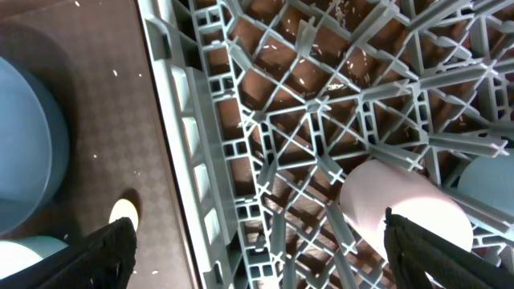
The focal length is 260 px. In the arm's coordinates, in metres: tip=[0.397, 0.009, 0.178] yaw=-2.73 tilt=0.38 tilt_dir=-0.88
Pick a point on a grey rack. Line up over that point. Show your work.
Grey rack: at (321, 105)
Going straight down, the gripper lands at: (272, 170)
Offset right in the image ≈ 0.045 m
Offset up in the image ≈ 0.061 m
Image right, in the arm's axes = (cos(yaw), sin(yaw)) = (cos(-2.73), sin(-2.73)) = (-0.916, -0.400)
Image up, in the arm's axes = (-sin(yaw), cos(yaw)) = (0.400, -0.916)
Move = offset right × image right + offset up × image up = 0.045 × (-0.916, -0.400) + 0.061 × (0.400, -0.916) = (-0.017, -0.074) m
Goal = tip + move = (0.397, 0.009) + (-0.017, -0.074) = (0.380, -0.065) m
Distance to move = √((-0.017)² + (-0.074)²) = 0.076 m
Already lined up (within 0.02 m)? 0.076 ≥ 0.02, so no
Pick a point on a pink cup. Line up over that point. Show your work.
Pink cup: at (401, 201)
Going straight down, the gripper lands at: (272, 170)
Offset right in the image ≈ 0.087 m
Offset up in the image ≈ -0.008 m
Image right, in the arm's axes = (cos(yaw), sin(yaw)) = (cos(-2.73), sin(-2.73)) = (-0.916, -0.400)
Image up, in the arm's axes = (-sin(yaw), cos(yaw)) = (0.400, -0.916)
Move = offset right × image right + offset up × image up = 0.087 × (-0.916, -0.400) + (-0.008) × (0.400, -0.916) = (-0.083, -0.027) m
Goal = tip + move = (0.397, 0.009) + (-0.083, -0.027) = (0.314, -0.018) m
Distance to move = √((-0.083)² + (-0.027)²) = 0.087 m
Already lined up (within 0.02 m)? 0.087 ≥ 0.02, so no
